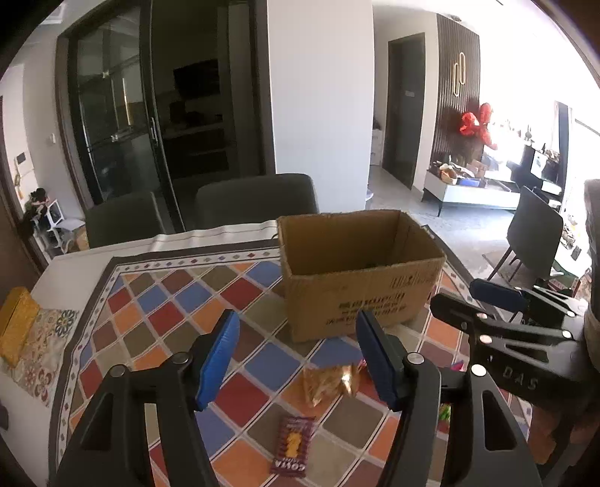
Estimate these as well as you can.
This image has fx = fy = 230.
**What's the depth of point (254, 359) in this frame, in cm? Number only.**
33.6

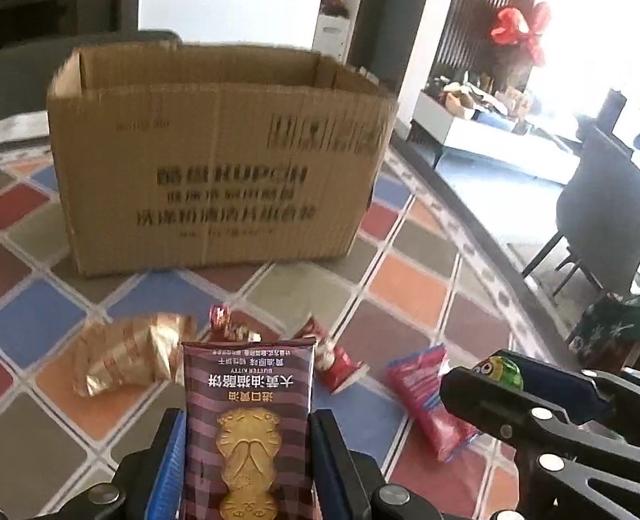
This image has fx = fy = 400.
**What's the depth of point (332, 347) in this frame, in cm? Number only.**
26.2

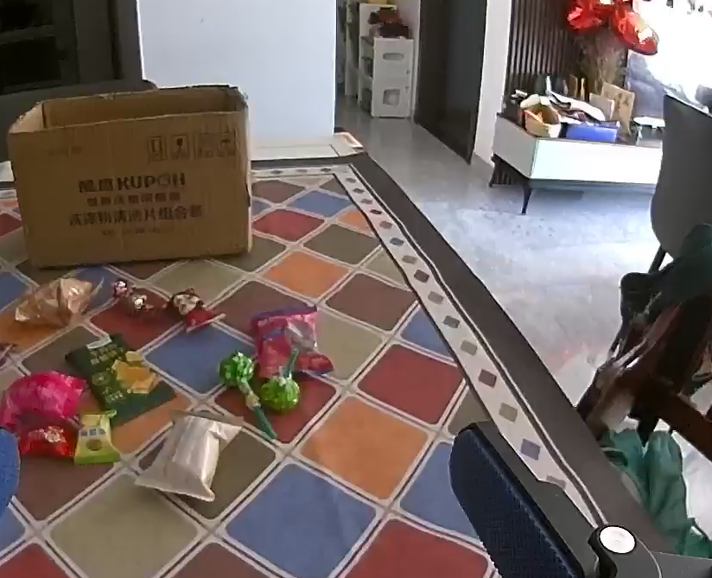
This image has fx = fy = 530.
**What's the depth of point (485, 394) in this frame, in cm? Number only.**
39.6

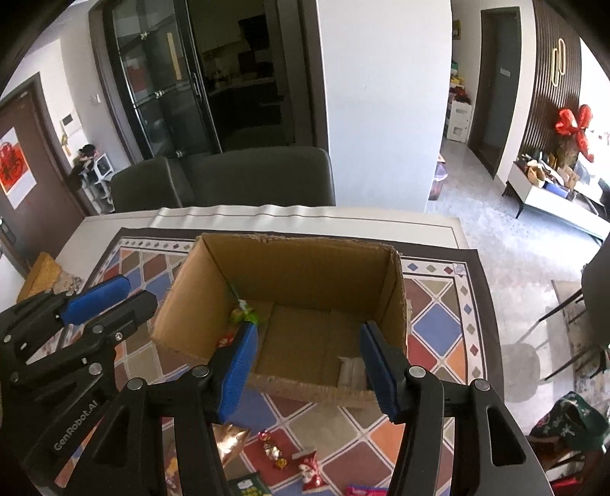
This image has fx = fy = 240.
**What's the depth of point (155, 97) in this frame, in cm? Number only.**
104.0

